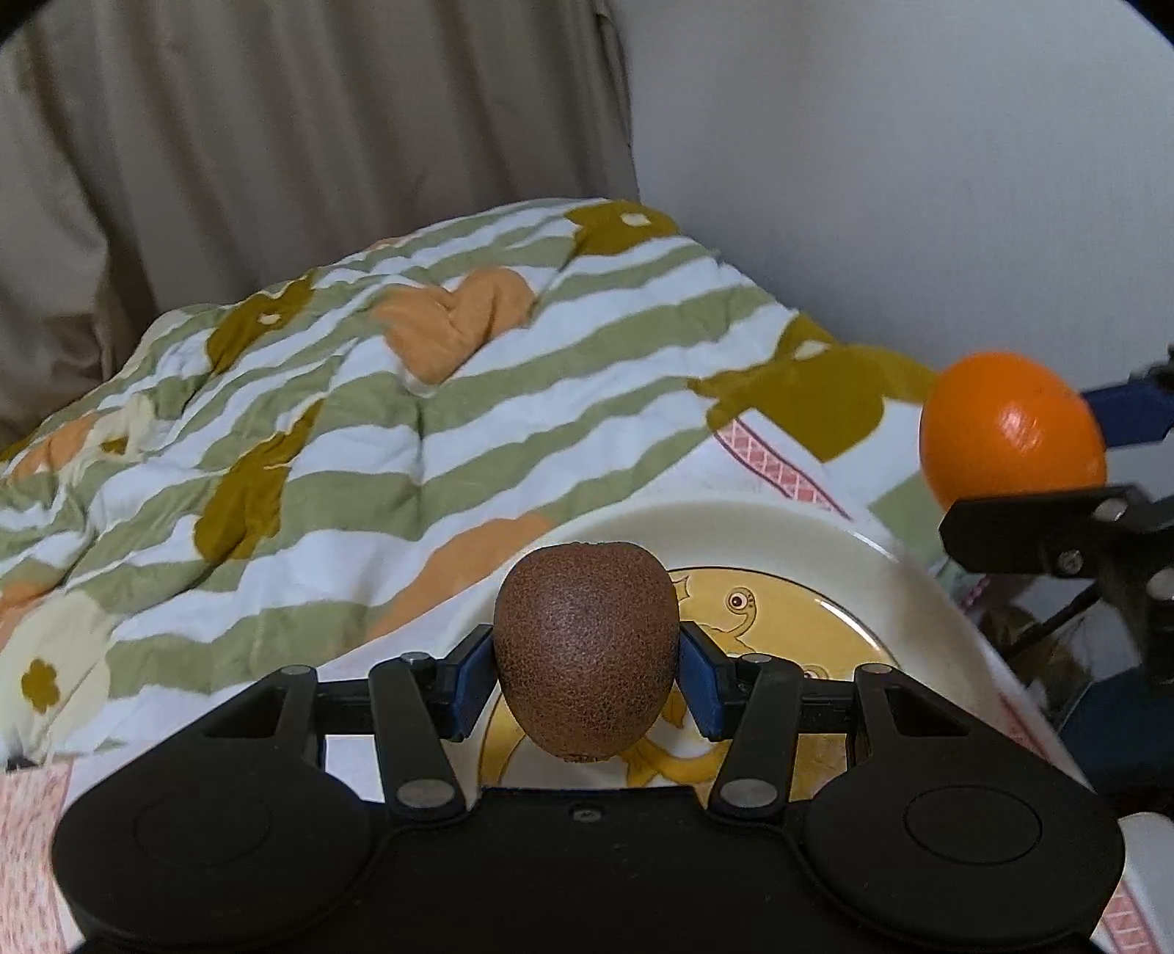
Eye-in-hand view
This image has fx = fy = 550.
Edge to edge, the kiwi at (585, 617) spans 4.6 cm.
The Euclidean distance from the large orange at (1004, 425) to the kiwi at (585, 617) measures 11.0 cm.
